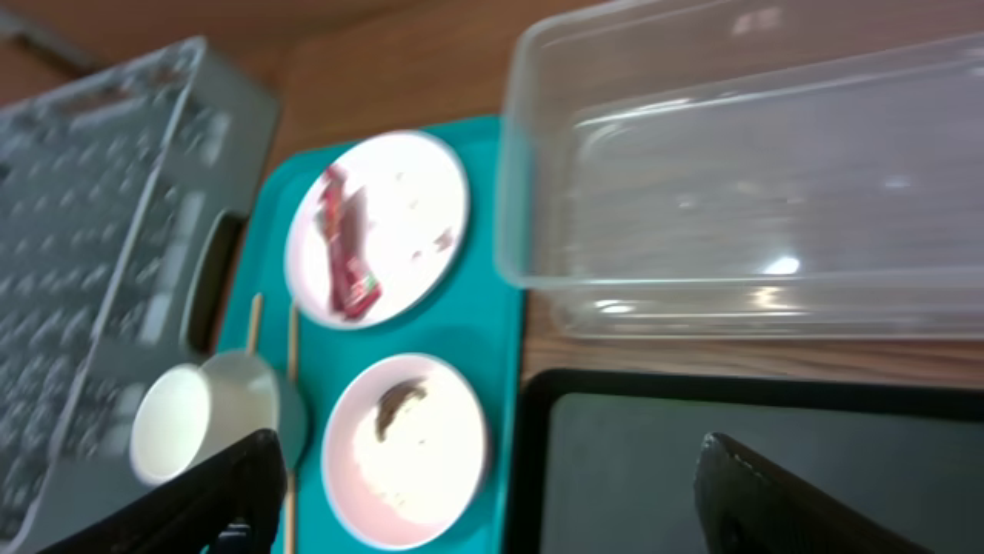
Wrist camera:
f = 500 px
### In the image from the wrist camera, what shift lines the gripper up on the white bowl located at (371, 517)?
Go 0.077 m left and 0.209 m down.

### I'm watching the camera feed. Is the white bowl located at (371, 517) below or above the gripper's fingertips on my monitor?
In the photo, the white bowl located at (371, 517) is below the gripper's fingertips.

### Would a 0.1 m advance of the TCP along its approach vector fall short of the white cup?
yes

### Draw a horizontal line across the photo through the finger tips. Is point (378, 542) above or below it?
Point (378, 542) appears below the finger tips in the photo.

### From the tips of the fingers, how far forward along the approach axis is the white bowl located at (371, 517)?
0.158 m more.

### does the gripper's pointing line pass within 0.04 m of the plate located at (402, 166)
no

